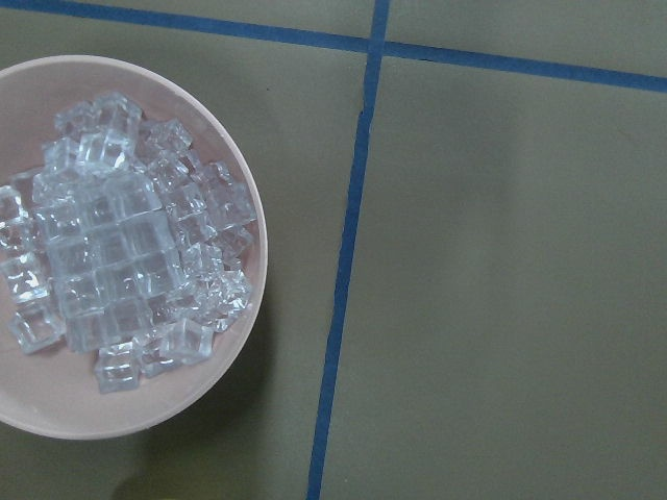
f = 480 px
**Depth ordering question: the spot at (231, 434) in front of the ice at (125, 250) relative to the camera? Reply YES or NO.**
NO

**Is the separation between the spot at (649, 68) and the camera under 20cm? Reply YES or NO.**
NO

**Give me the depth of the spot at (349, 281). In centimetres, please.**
34.6cm

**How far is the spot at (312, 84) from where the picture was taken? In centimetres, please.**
34.0cm

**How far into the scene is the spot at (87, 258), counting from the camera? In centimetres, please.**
29.0cm

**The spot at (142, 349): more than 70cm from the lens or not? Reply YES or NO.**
NO

